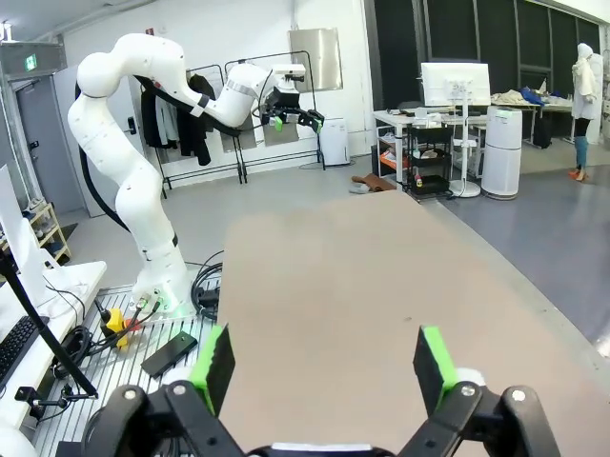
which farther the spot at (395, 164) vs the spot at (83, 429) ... spot at (395, 164)
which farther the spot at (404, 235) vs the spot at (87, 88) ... spot at (404, 235)
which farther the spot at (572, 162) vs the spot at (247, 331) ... spot at (572, 162)
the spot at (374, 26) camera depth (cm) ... 349.4
